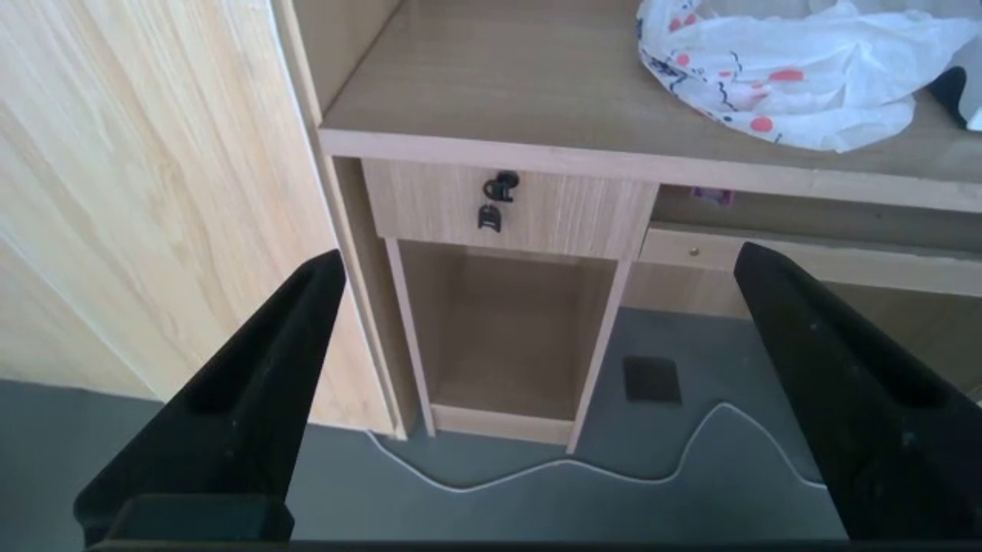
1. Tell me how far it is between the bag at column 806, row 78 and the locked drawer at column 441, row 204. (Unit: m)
0.349 metres
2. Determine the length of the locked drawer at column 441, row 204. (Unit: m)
Maybe 0.284 metres.
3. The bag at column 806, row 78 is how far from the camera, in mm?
I'd estimate 442 millimetres.
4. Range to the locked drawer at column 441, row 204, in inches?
Looks like 20.7 inches.
